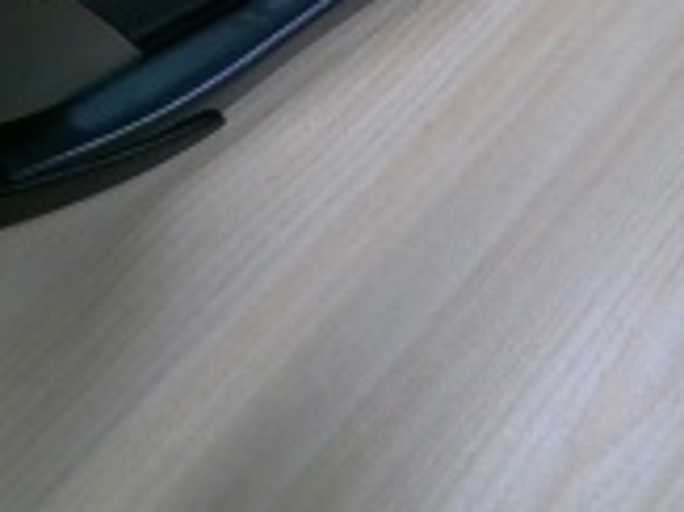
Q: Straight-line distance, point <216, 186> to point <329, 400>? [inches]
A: Roughly 1.9 in.
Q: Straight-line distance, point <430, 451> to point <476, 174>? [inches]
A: Roughly 2.3 in.
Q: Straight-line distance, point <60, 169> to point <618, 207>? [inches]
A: Roughly 4.5 in.
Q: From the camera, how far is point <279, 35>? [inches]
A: Depth: 7.0 in.
